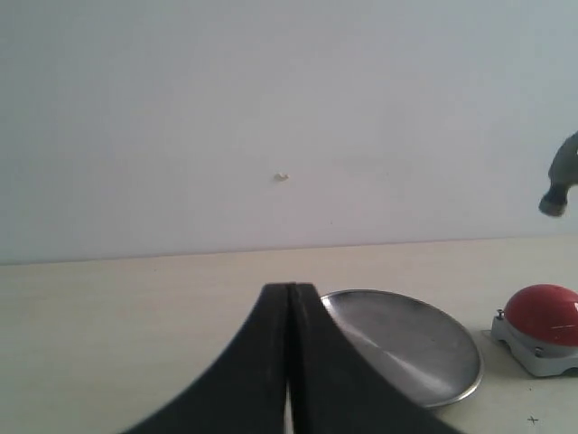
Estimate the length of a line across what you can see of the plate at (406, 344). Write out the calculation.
Physical size ≈ 19.0 cm
Opposite edges: (346, 290), (473, 392)
Apparent size = sqrt((473 - 346)^2 + (392 - 290)^2) = 163 px
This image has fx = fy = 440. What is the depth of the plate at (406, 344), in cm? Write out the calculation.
Depth = focal length * physical size / apparent size = 440 * 19.0 / 163 = 51.3 cm
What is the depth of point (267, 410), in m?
0.06
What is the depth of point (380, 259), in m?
0.71
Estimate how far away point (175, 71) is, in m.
0.59
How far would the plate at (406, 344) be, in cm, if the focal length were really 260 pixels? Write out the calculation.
Depth = focal length * physical size / apparent size = 260 * 19.0 / 163 = 30.3 cm
